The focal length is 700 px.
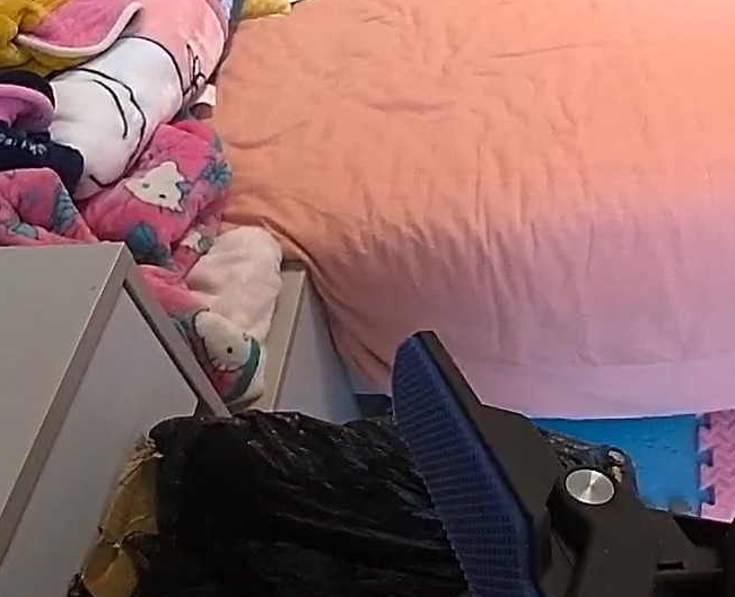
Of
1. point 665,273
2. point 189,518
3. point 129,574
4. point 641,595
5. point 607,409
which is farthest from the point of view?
point 607,409

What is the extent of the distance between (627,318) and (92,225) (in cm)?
65.7

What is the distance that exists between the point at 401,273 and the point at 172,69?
1.366ft

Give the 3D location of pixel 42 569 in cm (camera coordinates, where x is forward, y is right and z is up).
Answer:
(35.7, -17.7, -16.8)

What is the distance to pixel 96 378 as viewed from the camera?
1.358 ft

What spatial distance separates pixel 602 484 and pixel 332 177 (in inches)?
31.70

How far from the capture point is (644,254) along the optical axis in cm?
78.2

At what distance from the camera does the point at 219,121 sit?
3.256 ft

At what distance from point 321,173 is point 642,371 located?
1.709 feet

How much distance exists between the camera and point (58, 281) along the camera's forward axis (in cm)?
43.2

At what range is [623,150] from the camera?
2.645 feet

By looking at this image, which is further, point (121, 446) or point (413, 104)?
point (413, 104)

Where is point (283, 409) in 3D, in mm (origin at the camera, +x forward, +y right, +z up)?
(768, -89, -123)

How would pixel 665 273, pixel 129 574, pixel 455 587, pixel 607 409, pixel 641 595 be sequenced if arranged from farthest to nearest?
1. pixel 607 409
2. pixel 665 273
3. pixel 455 587
4. pixel 129 574
5. pixel 641 595

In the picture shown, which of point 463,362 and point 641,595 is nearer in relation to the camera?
point 641,595

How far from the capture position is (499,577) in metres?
0.087

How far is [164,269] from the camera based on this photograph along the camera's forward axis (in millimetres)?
728

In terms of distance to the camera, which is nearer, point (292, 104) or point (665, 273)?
point (665, 273)

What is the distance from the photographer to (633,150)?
803 millimetres

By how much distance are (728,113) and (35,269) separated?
0.818m

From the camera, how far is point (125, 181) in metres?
0.786

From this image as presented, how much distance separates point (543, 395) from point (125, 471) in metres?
0.670

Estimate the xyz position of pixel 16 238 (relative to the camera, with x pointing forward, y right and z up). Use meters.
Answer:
(0.550, -0.304, 0.047)
